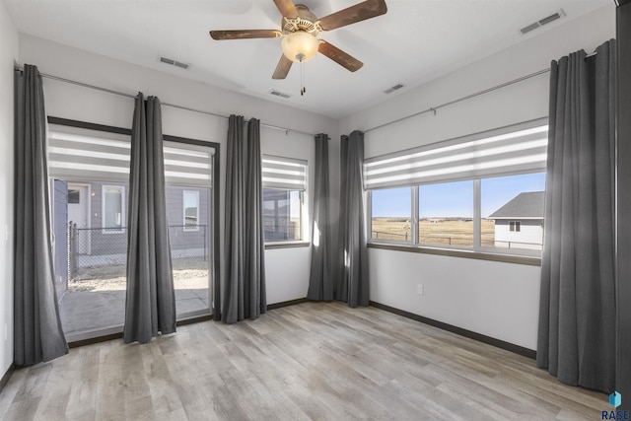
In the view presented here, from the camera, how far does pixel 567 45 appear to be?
2551 millimetres

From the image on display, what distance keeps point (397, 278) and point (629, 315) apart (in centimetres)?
323

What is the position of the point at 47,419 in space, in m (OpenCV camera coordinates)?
(-1.69, 1.32, 1.93)

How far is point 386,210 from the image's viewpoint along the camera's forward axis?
14.1 feet

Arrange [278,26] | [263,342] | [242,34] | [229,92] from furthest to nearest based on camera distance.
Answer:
[229,92] → [263,342] → [278,26] → [242,34]

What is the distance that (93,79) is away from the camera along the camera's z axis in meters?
3.03

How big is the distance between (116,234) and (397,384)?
315 cm

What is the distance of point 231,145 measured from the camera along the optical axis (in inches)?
149

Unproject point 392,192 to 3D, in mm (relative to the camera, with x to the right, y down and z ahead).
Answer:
(1065, -244, 4215)

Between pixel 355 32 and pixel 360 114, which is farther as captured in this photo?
pixel 360 114

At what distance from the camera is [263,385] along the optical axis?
2.32 metres

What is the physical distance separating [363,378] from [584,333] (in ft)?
5.51

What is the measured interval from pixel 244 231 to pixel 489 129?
2.97 m

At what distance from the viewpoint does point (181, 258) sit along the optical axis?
13.0ft

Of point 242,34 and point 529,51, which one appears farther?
point 529,51

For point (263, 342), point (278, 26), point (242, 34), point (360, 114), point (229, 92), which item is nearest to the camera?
point (242, 34)

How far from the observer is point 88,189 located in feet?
10.6

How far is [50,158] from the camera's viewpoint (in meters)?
2.89

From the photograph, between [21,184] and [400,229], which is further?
[400,229]

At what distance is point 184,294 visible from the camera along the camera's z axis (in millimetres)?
4137

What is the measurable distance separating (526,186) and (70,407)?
159 inches

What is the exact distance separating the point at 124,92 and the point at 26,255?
1780 millimetres

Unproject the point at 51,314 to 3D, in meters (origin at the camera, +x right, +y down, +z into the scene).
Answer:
(-2.28, 0.90, 2.65)
